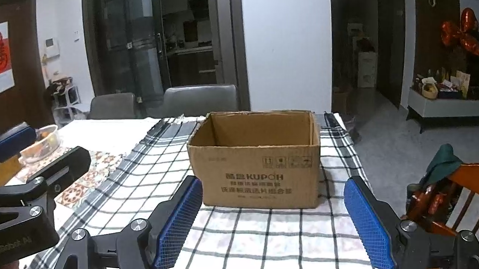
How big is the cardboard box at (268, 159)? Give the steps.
Real size: about 22.9 cm
Opposite edges: (189, 159), (319, 159)
Size in pixels = 319 - 189 = 130 px
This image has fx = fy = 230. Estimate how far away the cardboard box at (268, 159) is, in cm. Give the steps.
Distance = focal length * real size / size in pixels = 230 * 22.9 / 130 = 40.5 cm
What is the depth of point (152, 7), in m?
1.547
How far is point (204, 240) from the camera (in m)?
0.361
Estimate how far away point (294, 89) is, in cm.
164.3
